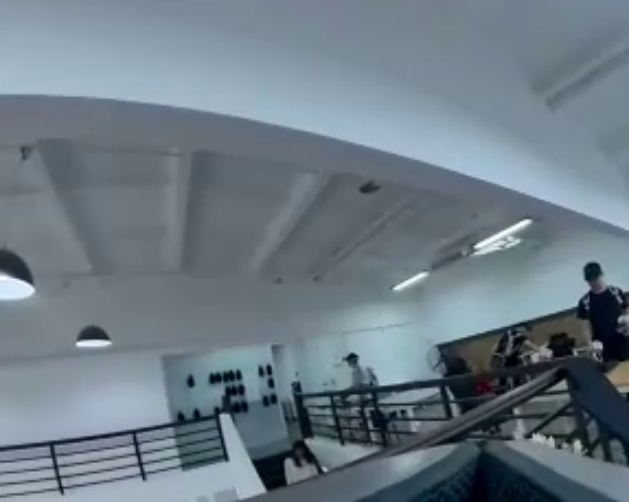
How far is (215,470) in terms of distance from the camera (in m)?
4.804

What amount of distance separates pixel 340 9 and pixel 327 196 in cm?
283.1

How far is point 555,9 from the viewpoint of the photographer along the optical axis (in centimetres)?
182.5

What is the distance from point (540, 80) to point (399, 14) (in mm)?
1729

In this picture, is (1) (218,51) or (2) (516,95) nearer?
(1) (218,51)

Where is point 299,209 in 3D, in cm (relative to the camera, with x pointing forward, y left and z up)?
(447.4, 20.2, 53.1)

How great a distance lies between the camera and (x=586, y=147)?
2882 millimetres

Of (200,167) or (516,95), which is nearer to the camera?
(516,95)

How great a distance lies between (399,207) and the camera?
454.3 centimetres

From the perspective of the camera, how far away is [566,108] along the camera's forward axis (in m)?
2.740

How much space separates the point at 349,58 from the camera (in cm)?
150.1

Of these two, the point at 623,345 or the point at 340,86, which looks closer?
the point at 340,86

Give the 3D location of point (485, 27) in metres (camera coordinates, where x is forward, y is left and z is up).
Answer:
(2.139, -1.153, 1.839)

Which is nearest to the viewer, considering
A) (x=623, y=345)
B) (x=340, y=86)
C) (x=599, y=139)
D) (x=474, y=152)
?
(x=340, y=86)

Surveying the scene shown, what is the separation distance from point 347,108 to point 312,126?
225mm

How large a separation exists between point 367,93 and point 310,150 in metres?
0.430

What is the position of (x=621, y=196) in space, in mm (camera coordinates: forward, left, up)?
(3094, -3960, 904)

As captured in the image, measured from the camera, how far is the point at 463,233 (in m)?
5.617

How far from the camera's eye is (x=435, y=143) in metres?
1.550

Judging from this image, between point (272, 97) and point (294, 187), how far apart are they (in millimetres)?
3177

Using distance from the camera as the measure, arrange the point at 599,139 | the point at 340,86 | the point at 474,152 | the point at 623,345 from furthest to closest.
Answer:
1. the point at 599,139
2. the point at 623,345
3. the point at 474,152
4. the point at 340,86

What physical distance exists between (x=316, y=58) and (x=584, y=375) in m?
2.116

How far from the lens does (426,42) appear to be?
6.218 feet
